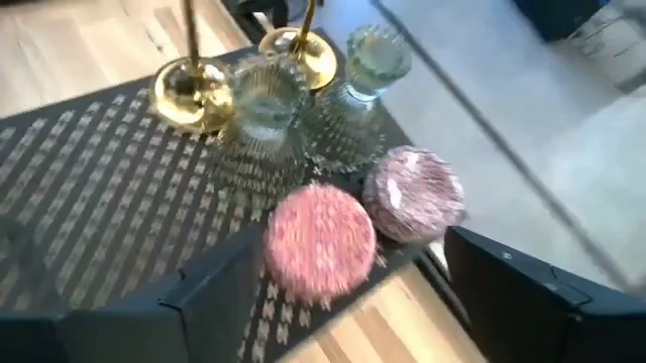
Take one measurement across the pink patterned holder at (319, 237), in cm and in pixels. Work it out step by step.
Physical size ≈ 6.4 cm
Opposite edges: (320, 186), (320, 300)
Size in pixels = 300 - 186 = 114 px
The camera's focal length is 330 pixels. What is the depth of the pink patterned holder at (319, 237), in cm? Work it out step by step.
Distance = focal length · physical size / size in pixels = 330 · 6.4 / 114 = 18.5 cm
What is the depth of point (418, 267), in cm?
37.4
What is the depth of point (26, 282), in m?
0.171
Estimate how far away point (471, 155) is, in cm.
160.3
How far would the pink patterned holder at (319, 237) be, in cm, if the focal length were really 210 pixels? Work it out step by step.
Distance = focal length · physical size / size in pixels = 210 · 6.4 / 114 = 11.8 cm
